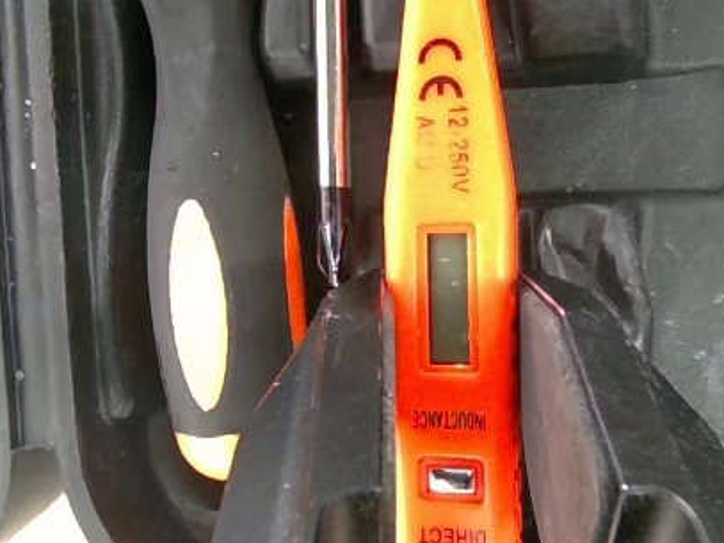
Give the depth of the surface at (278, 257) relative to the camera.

10.7 cm

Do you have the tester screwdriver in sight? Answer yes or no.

yes

